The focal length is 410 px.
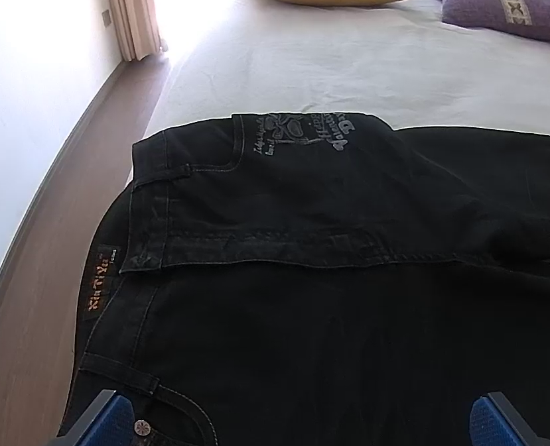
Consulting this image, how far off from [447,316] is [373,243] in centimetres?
8.3

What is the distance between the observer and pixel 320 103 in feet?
1.78

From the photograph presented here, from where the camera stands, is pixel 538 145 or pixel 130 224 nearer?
pixel 130 224

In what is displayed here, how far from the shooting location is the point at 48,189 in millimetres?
1427

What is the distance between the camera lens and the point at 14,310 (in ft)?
3.51

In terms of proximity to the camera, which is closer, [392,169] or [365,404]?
[365,404]

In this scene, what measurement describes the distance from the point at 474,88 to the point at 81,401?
0.67 metres

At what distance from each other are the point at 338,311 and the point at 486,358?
113mm

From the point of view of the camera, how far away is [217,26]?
0.83 metres

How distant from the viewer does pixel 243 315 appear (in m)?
0.27

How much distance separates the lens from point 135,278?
0.935ft

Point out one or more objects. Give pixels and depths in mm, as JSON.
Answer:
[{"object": "black denim pants", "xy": [380, 368], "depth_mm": 244}, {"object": "white-sheeted bed", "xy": [380, 69], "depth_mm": 626}]

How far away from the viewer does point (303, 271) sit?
0.30 metres

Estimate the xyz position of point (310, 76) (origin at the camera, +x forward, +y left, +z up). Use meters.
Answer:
(0.607, -0.052, 0.228)

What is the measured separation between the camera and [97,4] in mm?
1702

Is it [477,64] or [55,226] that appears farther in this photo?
[55,226]

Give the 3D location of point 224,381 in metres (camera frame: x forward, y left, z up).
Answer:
(0.234, 0.032, -0.094)

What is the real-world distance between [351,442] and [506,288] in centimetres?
18.2
